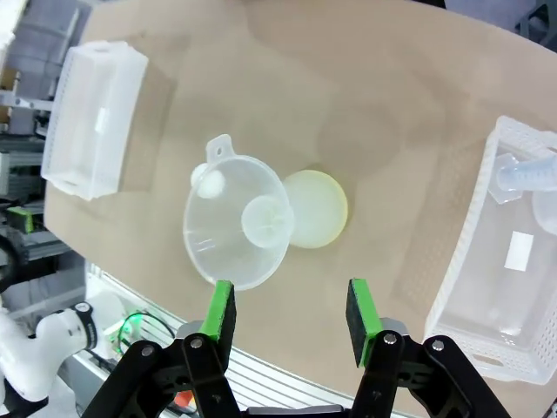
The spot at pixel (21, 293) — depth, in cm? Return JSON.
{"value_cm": 222.7}
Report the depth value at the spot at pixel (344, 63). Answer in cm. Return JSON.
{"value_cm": 39.6}
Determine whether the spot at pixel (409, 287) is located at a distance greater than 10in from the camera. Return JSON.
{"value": true}
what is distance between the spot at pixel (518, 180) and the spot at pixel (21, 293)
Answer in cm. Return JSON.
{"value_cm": 348.3}
